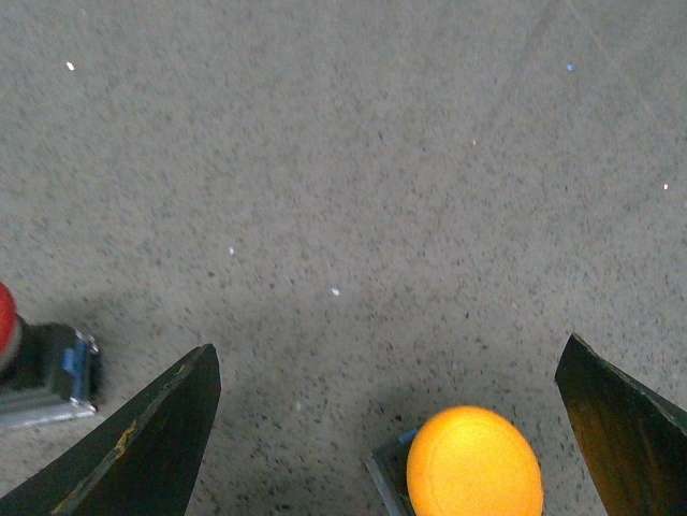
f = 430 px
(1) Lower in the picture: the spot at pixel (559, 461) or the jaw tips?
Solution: In the picture, the spot at pixel (559, 461) appears lower than the jaw tips.
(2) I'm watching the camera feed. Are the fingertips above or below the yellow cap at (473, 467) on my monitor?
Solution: In the photo, the fingertips are above the yellow cap at (473, 467).
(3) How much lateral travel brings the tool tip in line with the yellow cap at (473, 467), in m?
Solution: My estimate is 0.024 metres right.
